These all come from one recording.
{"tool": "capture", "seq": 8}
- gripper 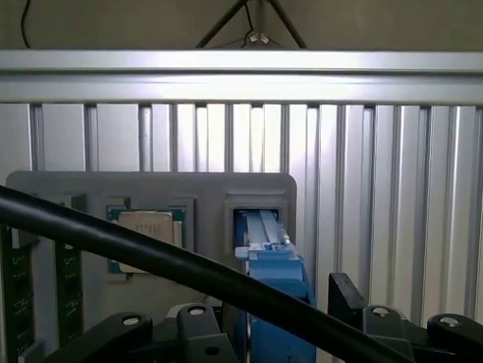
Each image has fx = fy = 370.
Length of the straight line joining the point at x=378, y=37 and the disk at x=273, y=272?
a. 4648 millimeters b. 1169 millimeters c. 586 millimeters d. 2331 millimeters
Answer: b. 1169 millimeters
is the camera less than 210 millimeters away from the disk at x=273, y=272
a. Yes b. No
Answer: a. Yes
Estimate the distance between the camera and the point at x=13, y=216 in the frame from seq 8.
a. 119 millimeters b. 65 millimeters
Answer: b. 65 millimeters
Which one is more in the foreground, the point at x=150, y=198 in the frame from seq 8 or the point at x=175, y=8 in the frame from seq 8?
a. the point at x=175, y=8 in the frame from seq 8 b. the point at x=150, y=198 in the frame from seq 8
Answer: b. the point at x=150, y=198 in the frame from seq 8
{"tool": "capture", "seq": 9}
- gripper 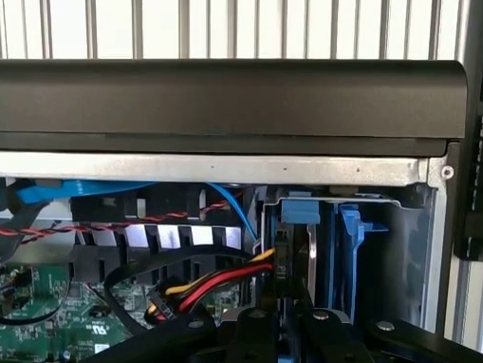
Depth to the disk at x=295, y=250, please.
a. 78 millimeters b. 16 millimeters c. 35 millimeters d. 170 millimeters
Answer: d. 170 millimeters
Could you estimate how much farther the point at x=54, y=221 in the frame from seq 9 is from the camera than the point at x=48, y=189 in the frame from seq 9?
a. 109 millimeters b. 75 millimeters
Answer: b. 75 millimeters
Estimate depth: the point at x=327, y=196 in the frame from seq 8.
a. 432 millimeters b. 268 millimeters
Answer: b. 268 millimeters
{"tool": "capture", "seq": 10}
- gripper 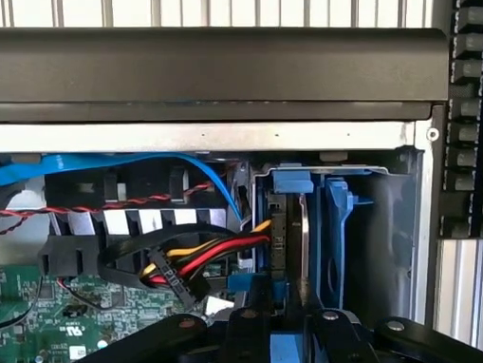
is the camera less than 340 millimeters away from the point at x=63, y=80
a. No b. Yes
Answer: b. Yes
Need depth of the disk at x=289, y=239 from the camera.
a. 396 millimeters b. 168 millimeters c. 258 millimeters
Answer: b. 168 millimeters
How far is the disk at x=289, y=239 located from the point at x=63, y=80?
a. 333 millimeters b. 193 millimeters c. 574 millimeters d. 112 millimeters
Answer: d. 112 millimeters
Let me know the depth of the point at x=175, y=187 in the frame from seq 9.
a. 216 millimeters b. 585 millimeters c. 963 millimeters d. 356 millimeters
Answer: a. 216 millimeters
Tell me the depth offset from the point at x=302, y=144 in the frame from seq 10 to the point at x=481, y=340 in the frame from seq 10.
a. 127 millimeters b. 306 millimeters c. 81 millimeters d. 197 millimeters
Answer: d. 197 millimeters
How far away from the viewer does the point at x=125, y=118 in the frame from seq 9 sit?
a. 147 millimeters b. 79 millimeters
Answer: a. 147 millimeters
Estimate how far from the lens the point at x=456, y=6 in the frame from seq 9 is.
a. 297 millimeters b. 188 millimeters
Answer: a. 297 millimeters
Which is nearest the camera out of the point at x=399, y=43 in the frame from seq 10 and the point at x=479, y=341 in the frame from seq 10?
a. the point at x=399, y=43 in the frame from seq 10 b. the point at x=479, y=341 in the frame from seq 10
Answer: a. the point at x=399, y=43 in the frame from seq 10
